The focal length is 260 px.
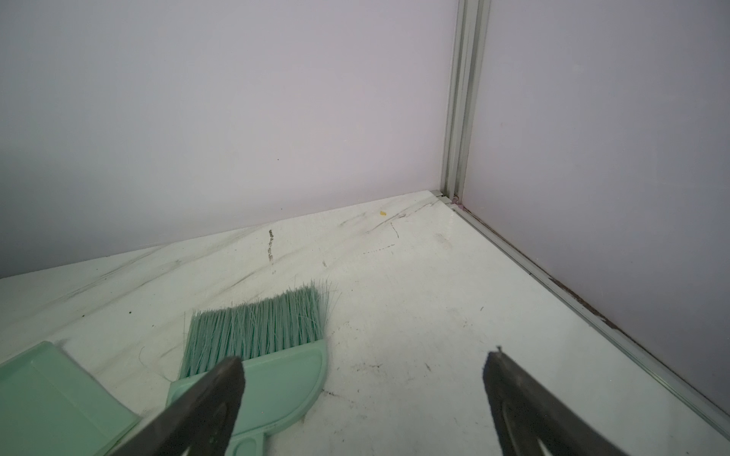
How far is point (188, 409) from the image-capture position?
69mm

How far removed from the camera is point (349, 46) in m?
0.355

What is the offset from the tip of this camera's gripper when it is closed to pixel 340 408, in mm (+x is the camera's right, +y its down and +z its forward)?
(-13, 78, 92)

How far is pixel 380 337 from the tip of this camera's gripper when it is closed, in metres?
0.147

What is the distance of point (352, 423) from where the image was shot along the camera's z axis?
17.9cm

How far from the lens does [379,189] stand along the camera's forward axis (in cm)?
46.9

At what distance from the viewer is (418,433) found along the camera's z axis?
0.172m

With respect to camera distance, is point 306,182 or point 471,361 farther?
point 306,182

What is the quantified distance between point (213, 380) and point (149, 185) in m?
0.383

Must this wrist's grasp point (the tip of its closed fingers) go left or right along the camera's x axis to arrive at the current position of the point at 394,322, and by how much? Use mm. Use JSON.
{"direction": "right", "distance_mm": 33}

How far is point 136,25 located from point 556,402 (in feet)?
1.464

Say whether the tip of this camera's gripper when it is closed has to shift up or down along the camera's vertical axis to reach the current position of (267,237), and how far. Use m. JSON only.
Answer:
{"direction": "up", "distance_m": 0.028}

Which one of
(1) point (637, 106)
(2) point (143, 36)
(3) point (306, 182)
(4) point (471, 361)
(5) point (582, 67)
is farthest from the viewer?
(3) point (306, 182)

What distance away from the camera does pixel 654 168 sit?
22.7cm

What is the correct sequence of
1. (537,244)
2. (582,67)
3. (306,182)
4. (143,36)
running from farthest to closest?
1. (306,182)
2. (537,244)
3. (143,36)
4. (582,67)

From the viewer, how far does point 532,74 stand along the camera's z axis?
315 mm

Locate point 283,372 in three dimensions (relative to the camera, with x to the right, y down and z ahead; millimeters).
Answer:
(-62, 115, 207)

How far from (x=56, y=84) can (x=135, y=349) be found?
29.0cm

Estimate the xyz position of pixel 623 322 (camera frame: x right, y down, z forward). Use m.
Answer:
(0.276, 0.101, 0.269)

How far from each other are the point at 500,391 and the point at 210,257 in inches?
13.92

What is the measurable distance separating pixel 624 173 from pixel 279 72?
403mm

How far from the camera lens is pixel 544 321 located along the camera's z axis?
0.235m

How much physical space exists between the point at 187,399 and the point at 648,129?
36.0cm

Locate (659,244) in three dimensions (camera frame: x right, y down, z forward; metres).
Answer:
(0.271, 0.020, 0.232)

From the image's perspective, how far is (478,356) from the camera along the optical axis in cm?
21.2

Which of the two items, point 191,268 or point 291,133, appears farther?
point 291,133
